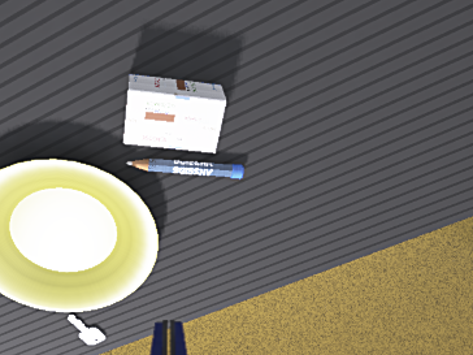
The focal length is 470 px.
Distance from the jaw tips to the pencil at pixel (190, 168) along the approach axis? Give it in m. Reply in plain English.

The pencil at pixel (190, 168) lies ahead of the gripper tips, along the gripper axis, by 0.205 metres.

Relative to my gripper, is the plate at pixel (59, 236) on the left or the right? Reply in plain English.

Relative to the gripper, the plate at pixel (59, 236) is on the left.

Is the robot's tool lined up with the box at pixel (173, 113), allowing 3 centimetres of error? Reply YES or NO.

YES

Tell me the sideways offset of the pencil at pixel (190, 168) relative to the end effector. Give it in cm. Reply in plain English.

The lateral shift required before the jaws line up with the pencil at pixel (190, 168) is 1.5 centimetres to the right.

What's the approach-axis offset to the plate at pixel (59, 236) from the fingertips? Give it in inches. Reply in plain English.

Ignoring sideways offset, the plate at pixel (59, 236) is ahead of the fingertips along the approach axis by 8.1 inches.

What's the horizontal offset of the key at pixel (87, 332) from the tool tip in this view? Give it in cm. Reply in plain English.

For the fingers to line up with the key at pixel (87, 332), the hand should shift 7.9 centimetres to the left.

